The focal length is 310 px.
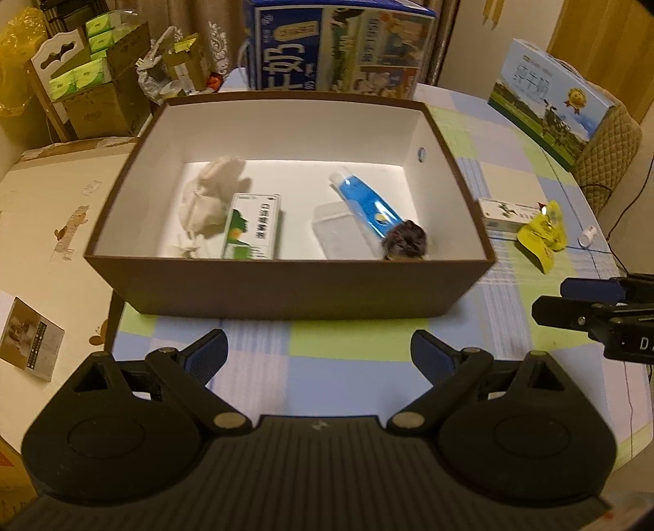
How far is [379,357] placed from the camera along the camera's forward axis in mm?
289

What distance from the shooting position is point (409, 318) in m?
0.31

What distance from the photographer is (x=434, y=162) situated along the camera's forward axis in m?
0.33

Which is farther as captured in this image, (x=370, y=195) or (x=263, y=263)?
(x=370, y=195)

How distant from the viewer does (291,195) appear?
39.4 cm

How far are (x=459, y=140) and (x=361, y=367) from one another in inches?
18.07

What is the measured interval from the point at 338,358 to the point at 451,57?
59.34 inches

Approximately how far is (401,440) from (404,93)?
54.1 centimetres

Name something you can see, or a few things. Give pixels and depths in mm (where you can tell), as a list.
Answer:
- blue-and-white tube (366,204): 376 mm
- crumpled white cloth (209,196): 322 mm
- green-and-white carton (254,225): 327 mm
- dark fuzzy ball (405,245): 324 mm
- clear plastic case (339,233)
- checked pastel tablecloth (352,347): 294 mm

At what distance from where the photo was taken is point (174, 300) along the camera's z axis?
0.26m

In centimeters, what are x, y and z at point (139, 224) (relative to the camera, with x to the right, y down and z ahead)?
(-19.7, -3.8, 29.1)

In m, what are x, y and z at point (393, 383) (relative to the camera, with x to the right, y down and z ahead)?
(0.072, 0.122, 0.275)

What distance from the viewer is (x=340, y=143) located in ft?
1.33

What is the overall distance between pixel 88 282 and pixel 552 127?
1.16 meters

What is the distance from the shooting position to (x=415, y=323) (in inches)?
12.26

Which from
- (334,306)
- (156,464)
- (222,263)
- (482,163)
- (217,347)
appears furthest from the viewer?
(482,163)

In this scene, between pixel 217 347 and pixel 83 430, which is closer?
pixel 83 430

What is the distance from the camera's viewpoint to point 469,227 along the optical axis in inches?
10.24
